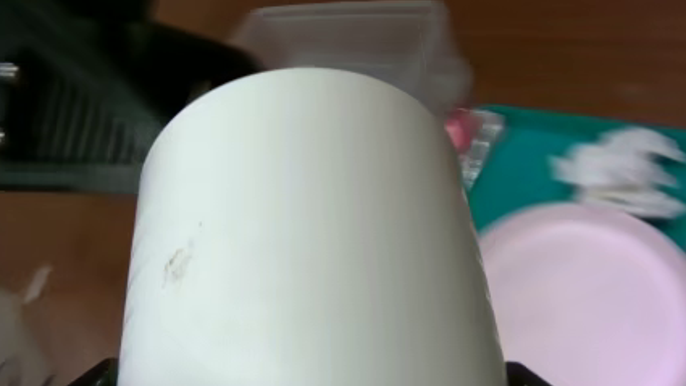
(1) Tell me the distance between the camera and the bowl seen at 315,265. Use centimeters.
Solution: 7.4 cm
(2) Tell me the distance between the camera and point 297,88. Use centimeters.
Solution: 9.2 cm
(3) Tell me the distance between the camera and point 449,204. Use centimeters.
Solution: 9.4 cm
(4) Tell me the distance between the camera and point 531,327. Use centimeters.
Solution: 42.0 cm
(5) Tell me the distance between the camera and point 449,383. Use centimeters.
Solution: 7.1 cm
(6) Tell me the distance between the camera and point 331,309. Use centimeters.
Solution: 7.0 cm
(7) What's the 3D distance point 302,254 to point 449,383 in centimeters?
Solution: 2.6 cm
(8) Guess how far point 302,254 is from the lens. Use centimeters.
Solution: 7.4 cm
